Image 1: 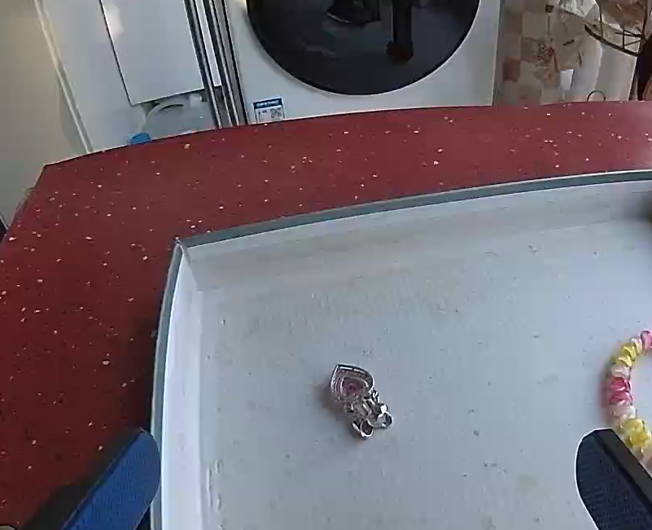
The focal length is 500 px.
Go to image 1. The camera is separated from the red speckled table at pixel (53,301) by 27 centimeters.
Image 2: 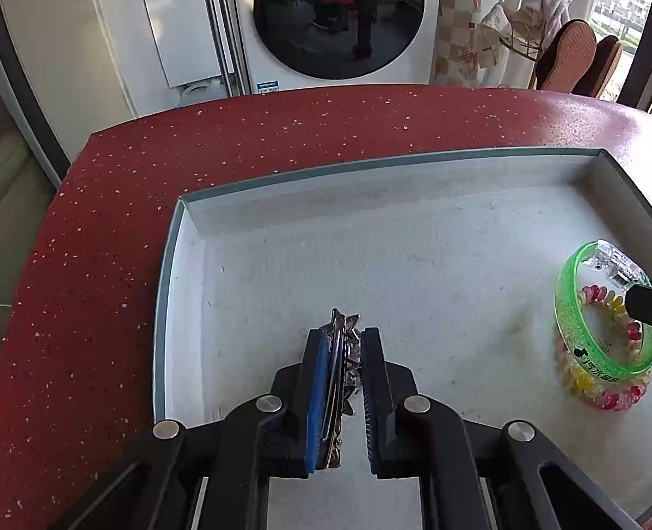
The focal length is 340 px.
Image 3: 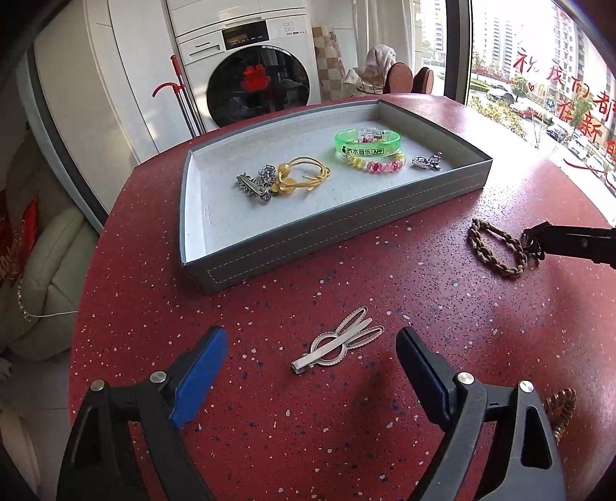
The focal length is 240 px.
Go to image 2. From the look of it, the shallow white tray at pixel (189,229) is 17 centimeters from the camera.
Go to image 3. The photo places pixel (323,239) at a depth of 16 centimeters.
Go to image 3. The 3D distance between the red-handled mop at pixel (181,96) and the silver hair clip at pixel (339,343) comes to 97 centimeters.
